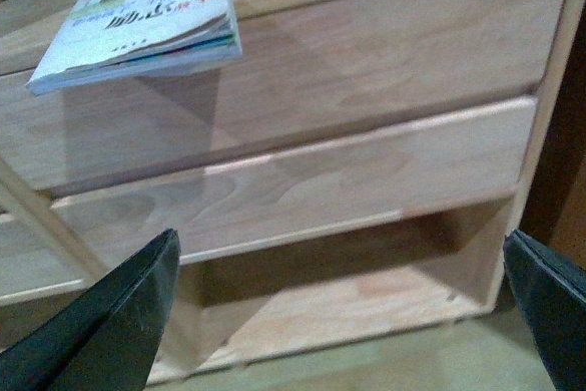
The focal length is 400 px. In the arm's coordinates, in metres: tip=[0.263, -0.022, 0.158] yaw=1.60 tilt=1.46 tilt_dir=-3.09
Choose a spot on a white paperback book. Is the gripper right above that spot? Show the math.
White paperback book: pixel (156, 17)
Where the gripper would land: (347, 292)
Gap right in the picture ≈ -0.126 m
Gap up in the picture ≈ 0.240 m
Picture right, in the arm's axes = (cos(yaw), sin(yaw)) = (cos(1.60), sin(1.60)) = (-0.029, 1.000)
Picture up, in the arm's axes = (-sin(yaw), cos(yaw)) = (-1.000, -0.029)
Move = gap right * picture right + gap up * picture up = -0.126 * (-0.029, 1.000) + 0.240 * (-1.000, -0.029) = (-0.236, -0.133) m
Goal = tip + move = (0.263, -0.022) + (-0.236, -0.133) = (0.027, -0.155) m
Distance to move = sqrt((-0.236)^2 + (-0.133)^2) = 0.271 m
Lined up (within 0.02 m)? 0.271 >= 0.02, so no
